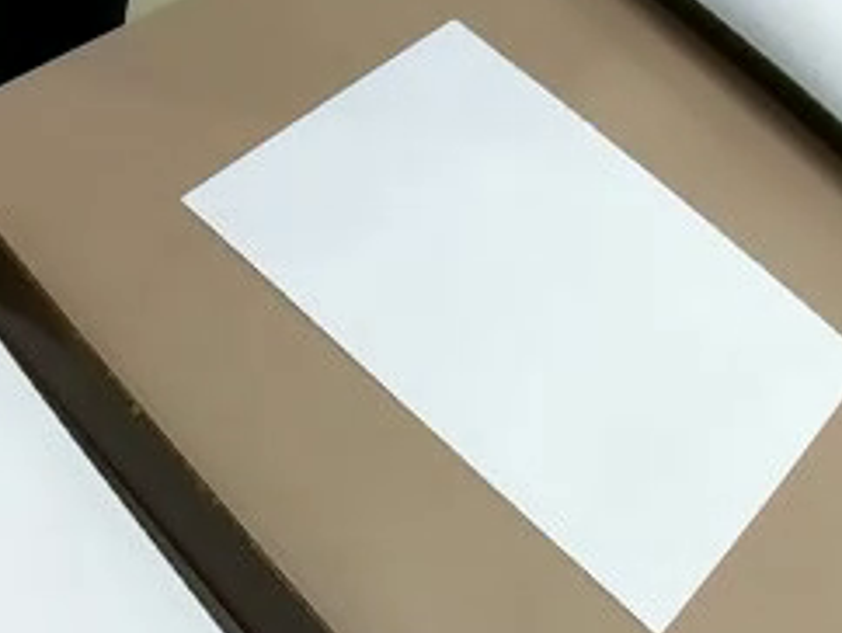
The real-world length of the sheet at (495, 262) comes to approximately 11.6 inches.
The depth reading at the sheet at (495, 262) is 23.8 inches.
